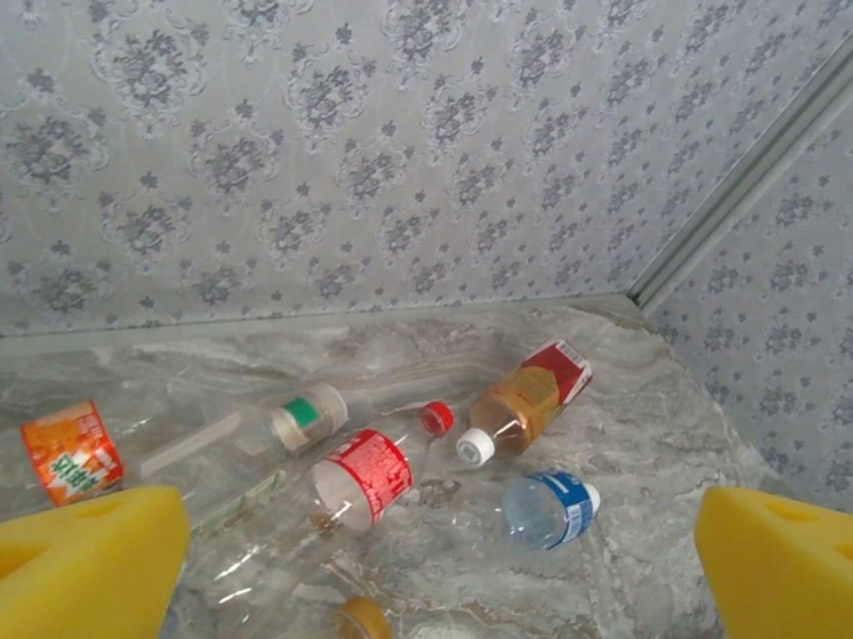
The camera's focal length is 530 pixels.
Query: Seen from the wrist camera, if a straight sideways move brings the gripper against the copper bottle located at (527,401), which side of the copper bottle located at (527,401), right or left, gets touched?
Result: left
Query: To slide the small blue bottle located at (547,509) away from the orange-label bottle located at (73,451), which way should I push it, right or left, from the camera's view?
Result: right
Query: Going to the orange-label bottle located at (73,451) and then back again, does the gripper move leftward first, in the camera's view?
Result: yes
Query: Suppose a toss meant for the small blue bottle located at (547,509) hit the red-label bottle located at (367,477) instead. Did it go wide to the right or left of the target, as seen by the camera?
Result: left
